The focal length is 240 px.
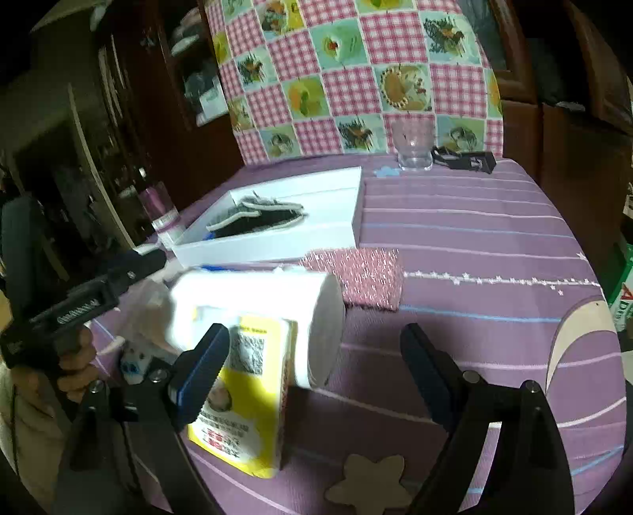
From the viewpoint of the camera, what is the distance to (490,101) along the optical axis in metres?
0.328

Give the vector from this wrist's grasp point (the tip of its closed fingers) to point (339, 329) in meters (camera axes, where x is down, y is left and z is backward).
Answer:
(0.014, -0.018, -0.046)

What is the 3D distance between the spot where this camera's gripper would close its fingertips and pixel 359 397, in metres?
0.061

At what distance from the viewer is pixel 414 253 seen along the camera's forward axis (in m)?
0.237

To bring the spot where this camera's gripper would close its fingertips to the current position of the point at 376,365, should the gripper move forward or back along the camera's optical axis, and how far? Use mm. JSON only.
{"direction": "forward", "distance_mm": 26}

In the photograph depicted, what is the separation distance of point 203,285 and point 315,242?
13.1 centimetres

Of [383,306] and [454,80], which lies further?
[454,80]

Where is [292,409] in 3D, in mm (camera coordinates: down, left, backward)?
(101, 15, -144)

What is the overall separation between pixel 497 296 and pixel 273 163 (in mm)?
708

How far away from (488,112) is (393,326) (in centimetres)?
51.9

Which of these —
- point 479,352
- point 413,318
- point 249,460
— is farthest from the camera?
point 413,318

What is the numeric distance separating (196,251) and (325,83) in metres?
0.475

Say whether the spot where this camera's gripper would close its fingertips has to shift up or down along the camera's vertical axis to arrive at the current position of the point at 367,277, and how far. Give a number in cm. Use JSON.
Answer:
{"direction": "up", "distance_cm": 2.3}

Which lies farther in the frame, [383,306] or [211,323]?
[383,306]

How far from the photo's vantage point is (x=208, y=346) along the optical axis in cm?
8.8

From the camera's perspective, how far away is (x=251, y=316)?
0.399 ft

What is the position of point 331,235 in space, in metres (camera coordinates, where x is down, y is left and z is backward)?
(-0.028, -0.019, -0.256)

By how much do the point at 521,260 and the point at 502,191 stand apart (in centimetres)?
17.5

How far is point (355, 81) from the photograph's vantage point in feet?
1.414

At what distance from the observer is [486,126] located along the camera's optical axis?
1.235ft

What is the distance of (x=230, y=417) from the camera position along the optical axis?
110 mm

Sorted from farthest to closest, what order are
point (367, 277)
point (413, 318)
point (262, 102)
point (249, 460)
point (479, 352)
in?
point (262, 102) > point (367, 277) > point (413, 318) > point (479, 352) > point (249, 460)

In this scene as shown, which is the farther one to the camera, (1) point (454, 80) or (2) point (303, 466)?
(1) point (454, 80)

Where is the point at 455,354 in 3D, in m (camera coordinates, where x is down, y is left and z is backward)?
(0.066, -0.099, -0.141)

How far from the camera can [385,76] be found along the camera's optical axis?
1.288ft

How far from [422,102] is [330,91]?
0.217 m

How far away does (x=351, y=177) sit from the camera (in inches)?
15.67
